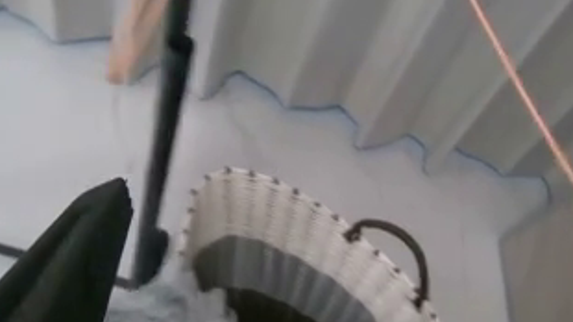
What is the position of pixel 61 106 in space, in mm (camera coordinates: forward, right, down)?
(1365, -501, -119)

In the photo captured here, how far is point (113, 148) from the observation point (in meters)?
1.339

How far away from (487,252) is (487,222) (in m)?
0.088

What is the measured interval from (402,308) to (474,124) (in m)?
0.770

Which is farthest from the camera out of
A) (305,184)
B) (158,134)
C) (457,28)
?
(305,184)

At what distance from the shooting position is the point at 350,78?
4.774 ft

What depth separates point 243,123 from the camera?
4.838 feet

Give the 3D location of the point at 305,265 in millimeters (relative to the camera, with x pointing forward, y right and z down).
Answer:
(932, 30, 166)

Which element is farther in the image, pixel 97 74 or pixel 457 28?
pixel 97 74

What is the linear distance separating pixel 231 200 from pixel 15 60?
791mm

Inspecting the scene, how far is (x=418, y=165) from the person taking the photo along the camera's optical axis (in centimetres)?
155.1

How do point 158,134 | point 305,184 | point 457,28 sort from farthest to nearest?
point 305,184 > point 457,28 > point 158,134

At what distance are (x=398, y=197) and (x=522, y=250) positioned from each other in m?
0.328

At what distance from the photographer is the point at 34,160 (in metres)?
1.273

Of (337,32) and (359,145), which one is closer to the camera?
(337,32)

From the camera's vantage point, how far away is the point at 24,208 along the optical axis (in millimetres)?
1207

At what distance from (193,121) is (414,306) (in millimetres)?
808

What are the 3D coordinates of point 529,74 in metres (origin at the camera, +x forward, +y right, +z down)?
(1.305, 0.533, -0.187)

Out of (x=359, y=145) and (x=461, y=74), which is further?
(x=359, y=145)

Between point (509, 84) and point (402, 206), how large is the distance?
380 millimetres

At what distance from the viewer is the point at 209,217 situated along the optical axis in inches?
34.67

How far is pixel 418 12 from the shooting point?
1236 millimetres

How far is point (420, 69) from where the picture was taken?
4.313 feet
